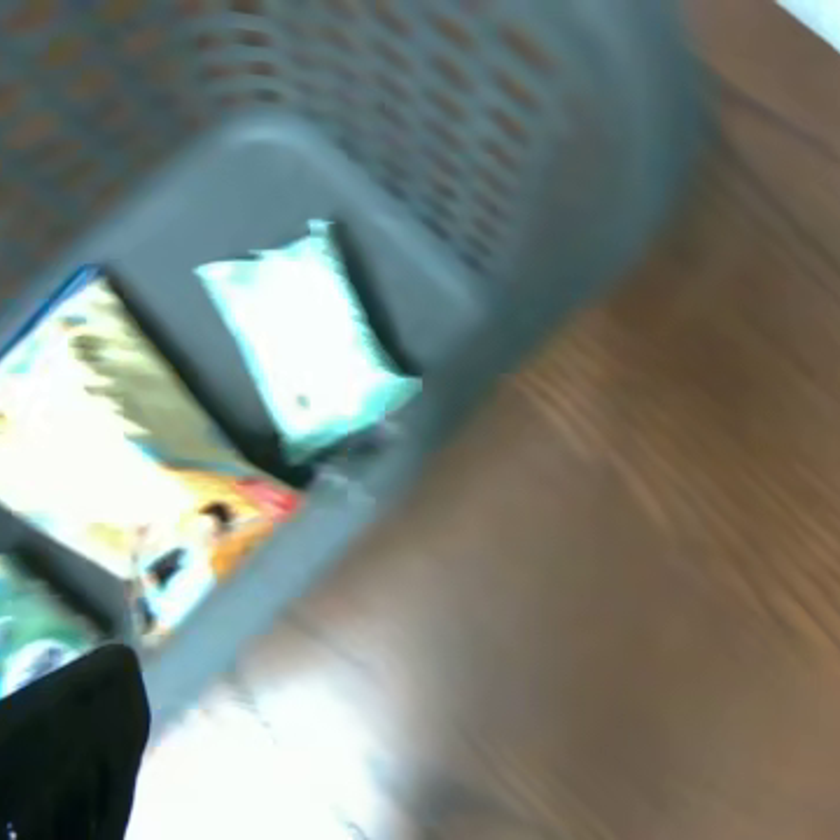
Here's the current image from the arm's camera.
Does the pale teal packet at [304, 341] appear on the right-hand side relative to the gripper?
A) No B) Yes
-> A)
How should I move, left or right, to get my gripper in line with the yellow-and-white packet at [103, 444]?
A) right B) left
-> B)
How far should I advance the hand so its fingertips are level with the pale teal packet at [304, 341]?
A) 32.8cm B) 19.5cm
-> A)
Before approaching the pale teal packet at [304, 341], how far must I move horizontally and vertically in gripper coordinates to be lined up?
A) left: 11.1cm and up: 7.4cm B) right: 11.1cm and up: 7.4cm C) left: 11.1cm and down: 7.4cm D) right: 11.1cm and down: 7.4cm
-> C)
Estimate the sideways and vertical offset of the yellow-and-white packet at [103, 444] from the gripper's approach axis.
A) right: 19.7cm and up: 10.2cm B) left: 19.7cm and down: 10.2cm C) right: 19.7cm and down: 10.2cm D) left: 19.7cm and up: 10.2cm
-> B)
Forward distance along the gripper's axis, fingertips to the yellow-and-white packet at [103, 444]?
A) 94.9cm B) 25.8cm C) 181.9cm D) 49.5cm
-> B)
